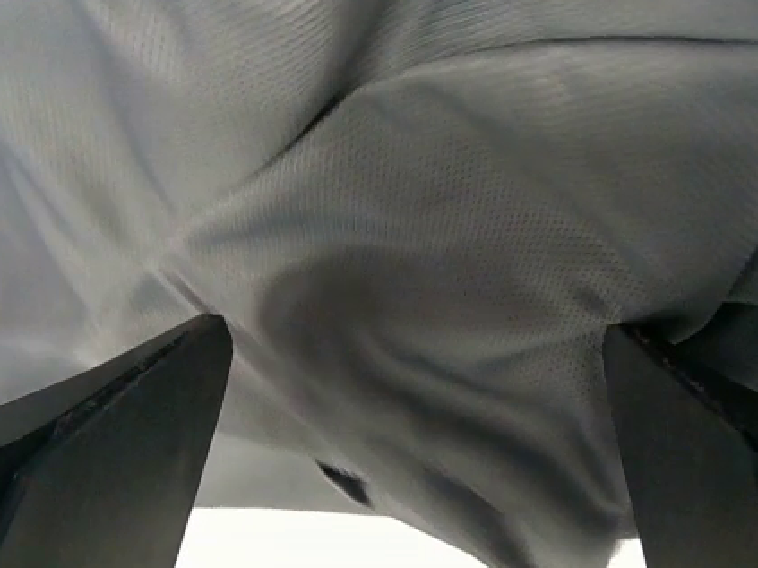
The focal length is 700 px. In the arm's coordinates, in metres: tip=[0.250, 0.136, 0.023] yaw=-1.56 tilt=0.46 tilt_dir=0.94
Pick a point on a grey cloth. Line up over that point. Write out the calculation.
Grey cloth: pixel (423, 97)
Spot straight below the gripper: (431, 311)
Error right in the image ≈ -0.001 m
Error up in the image ≈ 0.049 m
Image right, in the arm's axes = (cos(yaw), sin(yaw)) = (cos(-1.56), sin(-1.56)) = (0.011, -1.000)
Image up, in the arm's axes = (-sin(yaw), cos(yaw)) = (1.000, 0.011)
Move = error right * image right + error up * image up = -0.001 * (0.011, -1.000) + 0.049 * (1.000, 0.011) = (0.049, 0.002) m
New position = tip + move = (0.250, 0.136) + (0.049, 0.002) = (0.299, 0.138) m
Length of the move = sqrt(0.049^2 + 0.002^2) = 0.049 m
Lined up before moving (within 0.02 m)? 0.049 >= 0.02, so no
